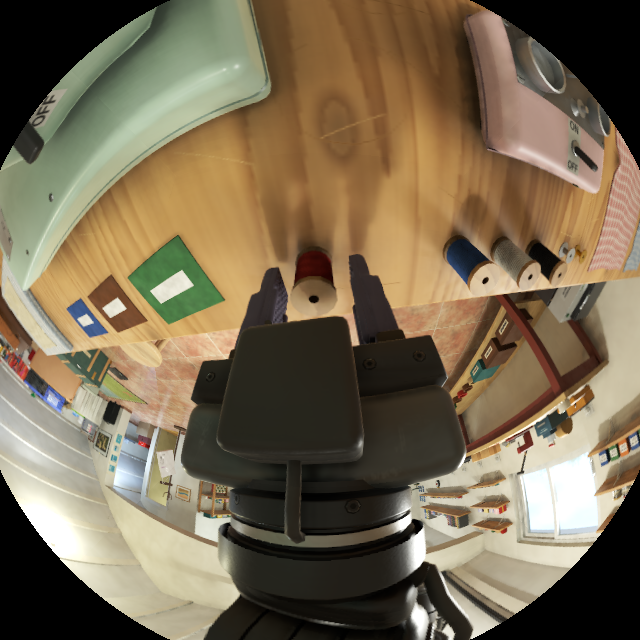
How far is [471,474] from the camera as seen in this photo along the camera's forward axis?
1.787 m

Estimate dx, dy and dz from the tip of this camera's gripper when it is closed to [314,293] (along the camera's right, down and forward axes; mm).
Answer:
(-1, 15, -21)

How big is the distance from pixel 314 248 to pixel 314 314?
0.053 metres

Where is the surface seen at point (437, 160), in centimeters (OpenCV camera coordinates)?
(8.5, -11.5, 10.6)

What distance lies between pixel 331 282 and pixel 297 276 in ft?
0.077

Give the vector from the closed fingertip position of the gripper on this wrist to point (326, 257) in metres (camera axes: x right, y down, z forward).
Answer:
(0.008, -0.015, 0.002)

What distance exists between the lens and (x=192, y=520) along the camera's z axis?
237.8 cm

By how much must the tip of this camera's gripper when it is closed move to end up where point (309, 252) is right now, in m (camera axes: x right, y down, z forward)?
(-0.005, -0.019, 0.001)

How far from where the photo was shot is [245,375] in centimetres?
4.7

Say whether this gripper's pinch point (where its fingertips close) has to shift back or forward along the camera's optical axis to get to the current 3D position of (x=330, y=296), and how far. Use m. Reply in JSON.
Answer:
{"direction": "back", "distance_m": 0.019}

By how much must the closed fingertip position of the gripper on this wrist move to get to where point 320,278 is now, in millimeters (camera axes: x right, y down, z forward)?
(3, 7, -26)

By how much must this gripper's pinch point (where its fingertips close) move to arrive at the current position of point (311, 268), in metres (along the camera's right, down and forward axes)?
(-0.003, -0.002, -0.016)

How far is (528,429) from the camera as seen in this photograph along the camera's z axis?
79.7cm

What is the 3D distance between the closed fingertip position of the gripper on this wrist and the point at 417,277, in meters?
0.098

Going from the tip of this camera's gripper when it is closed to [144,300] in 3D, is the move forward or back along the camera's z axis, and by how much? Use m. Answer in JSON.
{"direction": "forward", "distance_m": 0.036}

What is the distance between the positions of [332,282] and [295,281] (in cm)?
2.5

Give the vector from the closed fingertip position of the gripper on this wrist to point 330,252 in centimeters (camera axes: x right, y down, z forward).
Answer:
(1.1, -2.2, 1.0)

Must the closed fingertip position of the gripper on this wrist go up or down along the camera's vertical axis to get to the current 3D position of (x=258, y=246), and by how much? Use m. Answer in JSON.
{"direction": "up", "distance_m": 0.027}

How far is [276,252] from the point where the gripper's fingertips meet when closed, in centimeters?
4.0

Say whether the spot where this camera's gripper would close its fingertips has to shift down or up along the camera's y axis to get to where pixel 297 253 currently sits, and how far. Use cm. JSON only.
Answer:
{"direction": "up", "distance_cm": 2.1}
